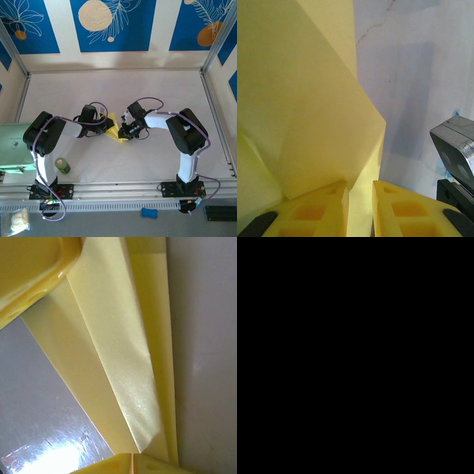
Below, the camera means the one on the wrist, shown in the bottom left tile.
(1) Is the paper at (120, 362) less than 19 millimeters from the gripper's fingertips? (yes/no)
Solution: no
